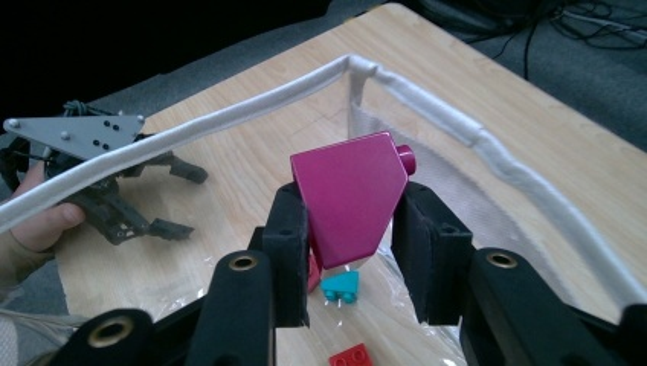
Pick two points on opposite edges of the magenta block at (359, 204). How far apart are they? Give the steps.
Real span: about 3.3 cm
Endpoints: (343, 142), (373, 254)
Apparent span = sqrt((373 - 343)^2 + (254 - 142)^2) = 116 px
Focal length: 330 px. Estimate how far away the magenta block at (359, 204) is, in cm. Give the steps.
Depth = focal length * real span / apparent span = 330 * 3.3 / 116 = 9.4 cm
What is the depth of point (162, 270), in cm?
33.7
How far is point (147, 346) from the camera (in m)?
0.052
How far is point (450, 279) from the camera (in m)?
0.075
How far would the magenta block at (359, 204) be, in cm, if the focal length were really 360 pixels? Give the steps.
Depth = focal length * real span / apparent span = 360 * 3.3 / 116 = 10.2 cm
